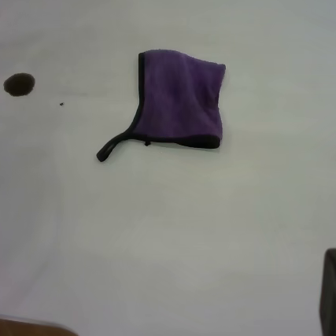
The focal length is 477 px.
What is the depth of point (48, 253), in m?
0.48
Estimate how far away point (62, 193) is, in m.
0.51
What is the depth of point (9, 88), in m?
0.58
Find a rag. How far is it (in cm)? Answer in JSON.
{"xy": [181, 100], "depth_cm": 56.9}
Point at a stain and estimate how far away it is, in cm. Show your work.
Location: (19, 85)
Edges: (3, 84), (35, 84)
Size in pixels = 35 - 3 = 32 px
Real size ≈ 3.7 cm
Depth = focal length * real size / size in pixels = 477 * 3.7 / 32 = 55.2 cm
